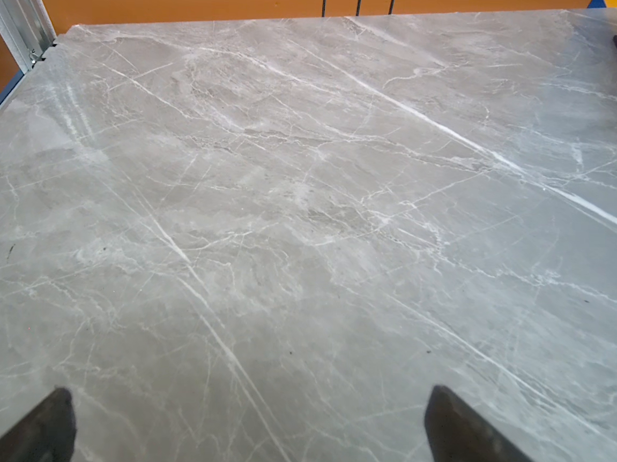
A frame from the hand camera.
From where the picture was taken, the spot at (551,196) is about 24.2 centimeters away.
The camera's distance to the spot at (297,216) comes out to 22.1 centimeters.
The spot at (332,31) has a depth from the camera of 35.3 centimeters.
